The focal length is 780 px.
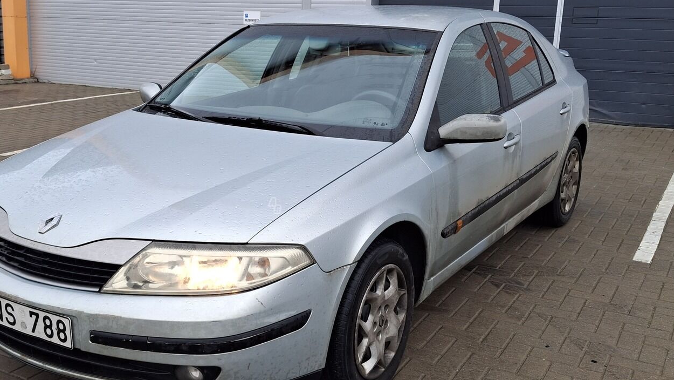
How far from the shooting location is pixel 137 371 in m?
2.64

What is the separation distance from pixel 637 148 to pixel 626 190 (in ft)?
7.34

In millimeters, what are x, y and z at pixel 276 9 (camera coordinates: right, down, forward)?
(-981, -2888, 12538)

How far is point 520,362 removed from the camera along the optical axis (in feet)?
12.2

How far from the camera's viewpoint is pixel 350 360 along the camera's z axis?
3.03 metres

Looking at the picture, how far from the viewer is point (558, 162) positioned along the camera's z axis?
17.7 ft

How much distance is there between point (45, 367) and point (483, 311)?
2414 mm

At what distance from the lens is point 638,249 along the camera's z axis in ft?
18.0

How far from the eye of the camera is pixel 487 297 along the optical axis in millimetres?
4516

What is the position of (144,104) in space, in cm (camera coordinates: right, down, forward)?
(-109, -48, 435)

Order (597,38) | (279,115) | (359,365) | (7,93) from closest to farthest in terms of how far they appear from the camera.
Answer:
(359,365), (279,115), (597,38), (7,93)

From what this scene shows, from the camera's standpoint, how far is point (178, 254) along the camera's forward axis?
8.61 ft

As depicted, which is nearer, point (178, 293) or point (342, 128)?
point (178, 293)

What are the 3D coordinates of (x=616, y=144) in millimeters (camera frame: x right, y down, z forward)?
(3265, -531, 9443)

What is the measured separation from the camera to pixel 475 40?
14.5 ft

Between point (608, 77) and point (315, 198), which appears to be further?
point (608, 77)

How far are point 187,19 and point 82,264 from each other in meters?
11.3

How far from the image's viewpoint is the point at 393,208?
3.18 meters

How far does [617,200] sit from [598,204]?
0.27 m

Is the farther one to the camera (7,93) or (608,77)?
(7,93)

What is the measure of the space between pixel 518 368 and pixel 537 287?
114cm

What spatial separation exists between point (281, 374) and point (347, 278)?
437mm

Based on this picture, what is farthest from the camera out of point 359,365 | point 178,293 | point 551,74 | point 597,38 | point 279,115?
point 597,38
